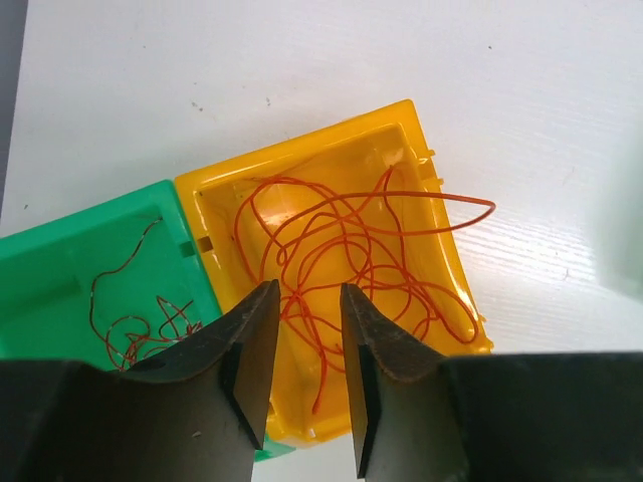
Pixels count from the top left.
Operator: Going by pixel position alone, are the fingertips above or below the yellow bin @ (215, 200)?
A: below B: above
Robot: A
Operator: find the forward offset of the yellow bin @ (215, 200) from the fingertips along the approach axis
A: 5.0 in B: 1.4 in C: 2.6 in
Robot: C
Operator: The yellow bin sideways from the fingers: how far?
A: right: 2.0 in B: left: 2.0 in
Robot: B
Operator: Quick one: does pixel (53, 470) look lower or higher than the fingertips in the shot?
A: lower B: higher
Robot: A
